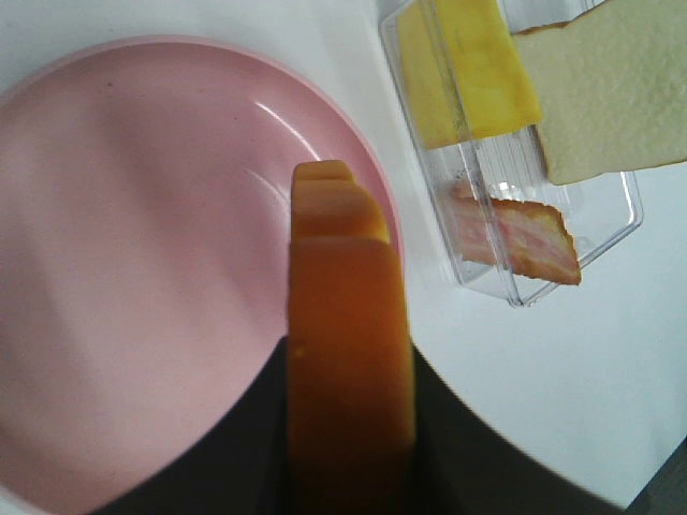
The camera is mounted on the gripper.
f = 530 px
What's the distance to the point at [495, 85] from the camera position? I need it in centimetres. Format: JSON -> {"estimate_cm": 25.9}
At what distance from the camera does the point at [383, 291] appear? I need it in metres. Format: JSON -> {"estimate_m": 0.080}
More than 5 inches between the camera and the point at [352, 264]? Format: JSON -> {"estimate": false}
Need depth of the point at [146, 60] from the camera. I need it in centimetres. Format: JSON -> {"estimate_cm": 22.8}
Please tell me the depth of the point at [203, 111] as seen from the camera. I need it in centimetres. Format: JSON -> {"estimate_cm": 25.5}
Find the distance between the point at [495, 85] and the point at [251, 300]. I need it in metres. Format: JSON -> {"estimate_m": 0.161}
